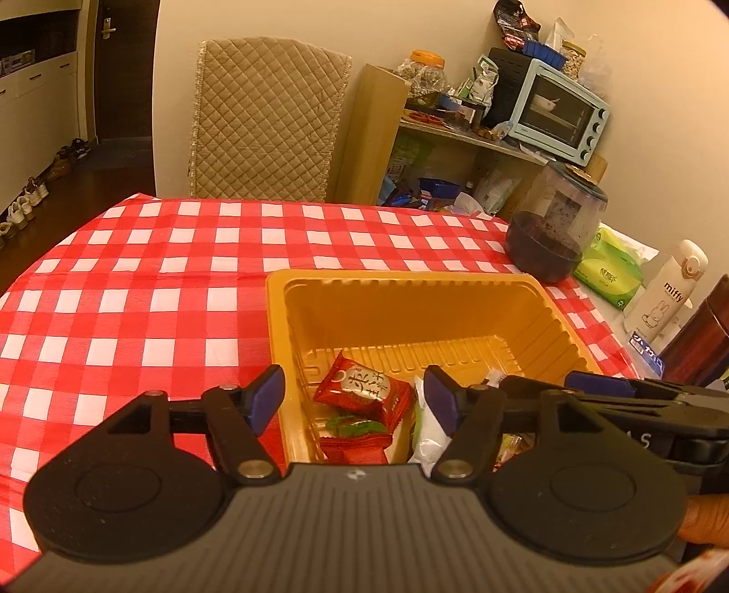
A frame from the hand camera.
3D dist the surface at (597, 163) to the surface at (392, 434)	1385 millimeters
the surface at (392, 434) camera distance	220 millimeters
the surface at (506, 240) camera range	484 millimeters
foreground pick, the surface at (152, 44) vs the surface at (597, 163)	The surface at (597, 163)
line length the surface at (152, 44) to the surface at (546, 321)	2959 millimeters
